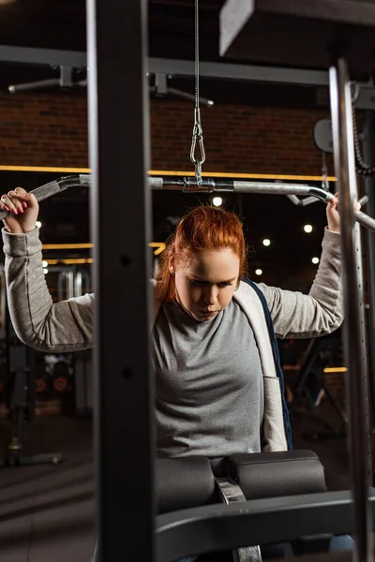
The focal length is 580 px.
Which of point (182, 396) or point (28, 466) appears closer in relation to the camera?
point (182, 396)

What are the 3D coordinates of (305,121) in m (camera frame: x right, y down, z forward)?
(1.37, -1.87, 6.75)

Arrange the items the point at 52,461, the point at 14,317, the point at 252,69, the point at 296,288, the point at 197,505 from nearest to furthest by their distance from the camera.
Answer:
the point at 197,505 < the point at 14,317 < the point at 252,69 < the point at 52,461 < the point at 296,288

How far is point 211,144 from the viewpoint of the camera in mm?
6430

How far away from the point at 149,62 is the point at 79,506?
257cm

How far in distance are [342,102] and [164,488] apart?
2.56 feet

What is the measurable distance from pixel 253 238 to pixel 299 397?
1.60m

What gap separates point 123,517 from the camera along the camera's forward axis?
0.46 m

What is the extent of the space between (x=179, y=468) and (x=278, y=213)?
16.1 feet

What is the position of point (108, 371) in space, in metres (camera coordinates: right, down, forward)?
(-0.06, 0.07, 0.46)

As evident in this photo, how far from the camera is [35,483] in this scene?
11.9ft

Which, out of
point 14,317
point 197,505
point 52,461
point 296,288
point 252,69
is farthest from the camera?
point 296,288

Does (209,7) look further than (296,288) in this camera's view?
No

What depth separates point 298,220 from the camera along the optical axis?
19.2 feet

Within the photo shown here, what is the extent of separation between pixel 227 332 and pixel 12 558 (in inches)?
68.7

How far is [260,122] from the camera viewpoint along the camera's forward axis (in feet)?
21.7

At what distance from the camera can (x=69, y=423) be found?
5.49m

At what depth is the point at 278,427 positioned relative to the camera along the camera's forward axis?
1.54 meters

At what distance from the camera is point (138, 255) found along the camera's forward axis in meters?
0.47

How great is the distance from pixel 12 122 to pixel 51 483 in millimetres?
3925

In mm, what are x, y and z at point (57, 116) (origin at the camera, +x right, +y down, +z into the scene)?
(-1377, -1745, 6133)

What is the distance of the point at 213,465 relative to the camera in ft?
4.58
